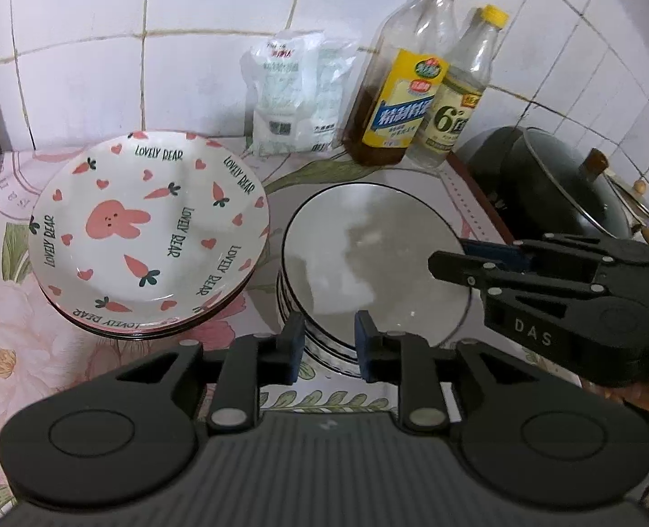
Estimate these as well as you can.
how far is it the dark lidded pot @ (x=561, y=178) to the white bag @ (x=296, y=92)
Answer: Estimated: 14.3 inches.
Does the dark lidded pot @ (x=561, y=178) appear deeper in the image than the white bag @ (x=296, y=92)? Answer yes or no.
Answer: Yes.
More than 8 inches between the camera and the spot at (x=489, y=12)? Answer yes or no.
Answer: Yes.
The spot at (x=379, y=31) closer than 29 inches to the lens? Answer yes or no.
Answer: Yes.
depth of the spot at (x=270, y=122)
Answer: The camera is 13.2 inches from the spot at (x=270, y=122).
Roughly how far is the spot at (x=210, y=40) from the spot at (x=284, y=405) in the actual scene?
Answer: Straight line: 13.6 inches.
Which is nearer to the camera, would you say: the spot at (x=210, y=40) or the spot at (x=284, y=405)?
Answer: That would be the spot at (x=284, y=405).
